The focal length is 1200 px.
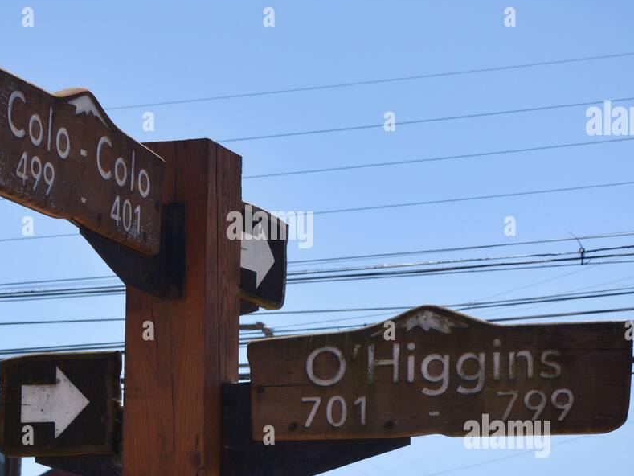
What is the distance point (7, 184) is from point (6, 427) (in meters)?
0.99

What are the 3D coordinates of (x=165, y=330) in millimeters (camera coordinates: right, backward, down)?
(-488, -3867, 300)

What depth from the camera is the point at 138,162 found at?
388 cm

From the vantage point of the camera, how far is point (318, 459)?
148 inches

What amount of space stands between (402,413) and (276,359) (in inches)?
17.8

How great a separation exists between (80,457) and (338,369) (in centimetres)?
92

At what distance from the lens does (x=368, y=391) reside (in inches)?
143

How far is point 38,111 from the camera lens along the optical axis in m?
3.40

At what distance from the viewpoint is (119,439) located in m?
3.81

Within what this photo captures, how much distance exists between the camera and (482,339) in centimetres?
359

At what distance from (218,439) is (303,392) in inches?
13.2

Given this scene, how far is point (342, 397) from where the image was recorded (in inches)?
144

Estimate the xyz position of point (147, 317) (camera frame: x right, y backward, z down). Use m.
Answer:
(-0.55, -3.88, 0.26)

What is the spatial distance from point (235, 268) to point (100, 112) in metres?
0.73

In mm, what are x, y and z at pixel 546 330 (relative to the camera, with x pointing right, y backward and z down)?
(673, -3551, 270)

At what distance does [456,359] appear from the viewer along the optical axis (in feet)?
11.8

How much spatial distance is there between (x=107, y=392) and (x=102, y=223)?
566 millimetres

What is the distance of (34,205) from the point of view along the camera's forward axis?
3.34 meters
